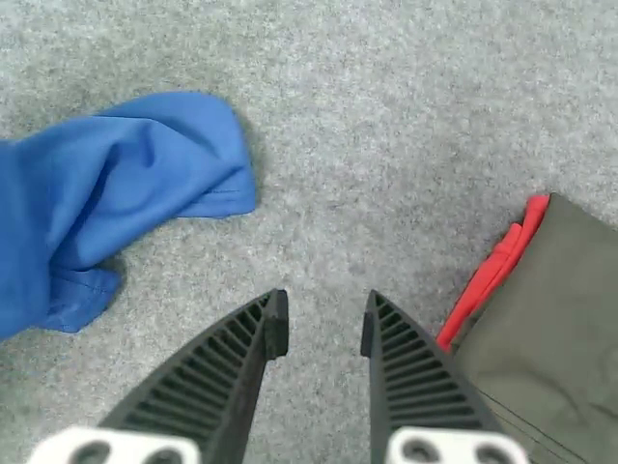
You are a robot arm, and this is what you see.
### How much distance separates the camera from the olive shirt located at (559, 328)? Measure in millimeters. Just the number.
298

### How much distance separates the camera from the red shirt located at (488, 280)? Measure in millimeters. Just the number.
317

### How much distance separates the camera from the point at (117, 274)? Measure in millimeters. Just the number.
298

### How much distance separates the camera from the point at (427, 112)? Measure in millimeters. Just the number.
344

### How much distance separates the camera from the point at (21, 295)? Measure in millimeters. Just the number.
250

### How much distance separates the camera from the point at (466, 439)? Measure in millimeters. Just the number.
73

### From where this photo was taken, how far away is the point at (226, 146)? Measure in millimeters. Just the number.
287

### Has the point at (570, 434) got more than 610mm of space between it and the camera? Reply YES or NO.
NO

